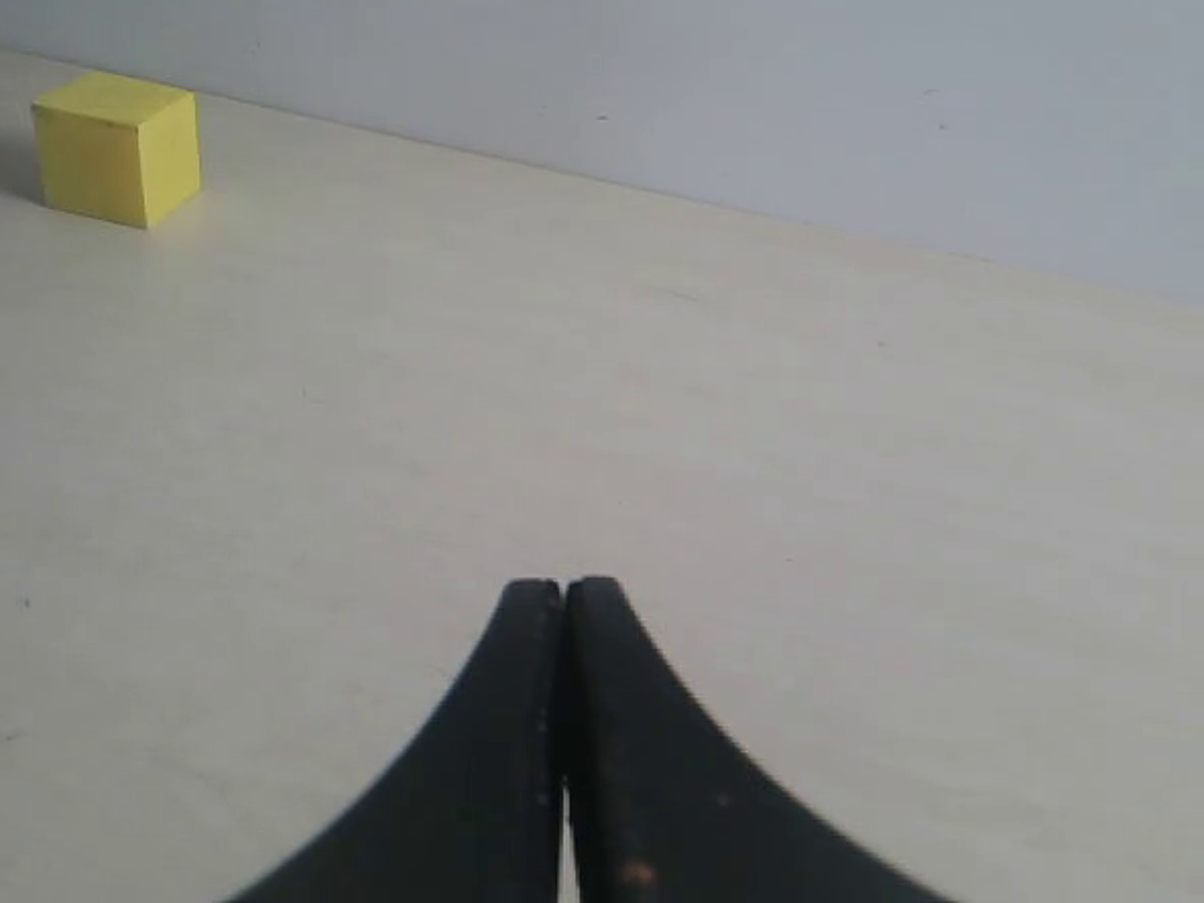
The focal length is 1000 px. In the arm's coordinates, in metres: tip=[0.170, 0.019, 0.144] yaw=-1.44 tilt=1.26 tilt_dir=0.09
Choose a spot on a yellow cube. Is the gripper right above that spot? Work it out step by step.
Yellow cube: pixel (116, 145)
Where the gripper would land: below the image
Gap right in the image ≈ -0.187 m
Gap up in the image ≈ 0.366 m
Image right, in the arm's axes = (cos(yaw), sin(yaw)) = (cos(-1.44), sin(-1.44)) = (0.130, -0.991)
Image up, in the arm's axes = (-sin(yaw), cos(yaw)) = (0.991, 0.130)
Move = gap right × image right + gap up × image up = -0.187 × (0.130, -0.991) + 0.366 × (0.991, 0.130) = (0.338, 0.233) m
New position = tip + move = (0.170, 0.019) + (0.338, 0.233) = (0.508, 0.252) m
Length of the move = √(0.338² + 0.233²) = 0.411 m
Lined up (within 0.02 m)? 0.411 ≥ 0.02, so no
